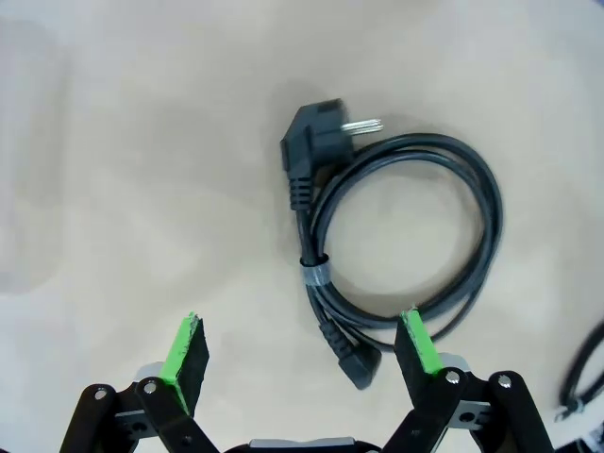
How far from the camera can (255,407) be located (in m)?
0.252

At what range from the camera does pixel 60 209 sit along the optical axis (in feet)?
0.637

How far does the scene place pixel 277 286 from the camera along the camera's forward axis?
0.224 m

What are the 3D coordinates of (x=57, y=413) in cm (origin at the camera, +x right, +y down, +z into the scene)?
(-23.8, 17.7, 24.0)

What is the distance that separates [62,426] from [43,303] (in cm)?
15.0

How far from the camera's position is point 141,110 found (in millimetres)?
186

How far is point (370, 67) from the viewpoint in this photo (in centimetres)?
19.3

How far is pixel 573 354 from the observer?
29.1 centimetres

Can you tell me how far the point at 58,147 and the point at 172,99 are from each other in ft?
0.285

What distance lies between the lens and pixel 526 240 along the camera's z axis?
23.7 centimetres

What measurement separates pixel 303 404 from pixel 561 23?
395mm

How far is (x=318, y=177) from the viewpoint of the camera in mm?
202

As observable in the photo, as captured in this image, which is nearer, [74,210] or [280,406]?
[74,210]

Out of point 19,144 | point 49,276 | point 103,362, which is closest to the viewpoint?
point 19,144

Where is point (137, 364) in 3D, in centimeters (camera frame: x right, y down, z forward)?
(-12.6, 10.1, 23.1)

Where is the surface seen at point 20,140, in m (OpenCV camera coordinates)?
(-0.198, -0.066, 0.177)

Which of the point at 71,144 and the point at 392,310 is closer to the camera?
the point at 71,144

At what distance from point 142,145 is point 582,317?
1.442 feet

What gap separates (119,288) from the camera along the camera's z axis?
213 millimetres

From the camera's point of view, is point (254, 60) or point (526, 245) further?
point (526, 245)

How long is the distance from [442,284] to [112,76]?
0.879ft

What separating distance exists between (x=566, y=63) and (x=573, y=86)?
0.067 ft

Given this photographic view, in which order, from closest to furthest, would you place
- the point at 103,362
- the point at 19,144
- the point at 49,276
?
the point at 19,144, the point at 49,276, the point at 103,362
